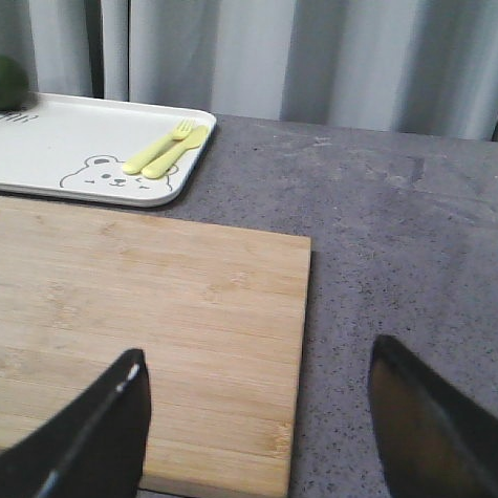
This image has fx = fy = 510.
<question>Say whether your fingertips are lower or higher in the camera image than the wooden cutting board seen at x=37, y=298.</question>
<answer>Lower</answer>
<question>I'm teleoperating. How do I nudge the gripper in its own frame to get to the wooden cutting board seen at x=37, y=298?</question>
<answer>Left by 15.4 centimeters, down by 9.2 centimeters, forward by 22.1 centimeters</answer>
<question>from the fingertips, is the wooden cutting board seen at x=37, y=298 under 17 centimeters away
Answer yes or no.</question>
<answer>No</answer>
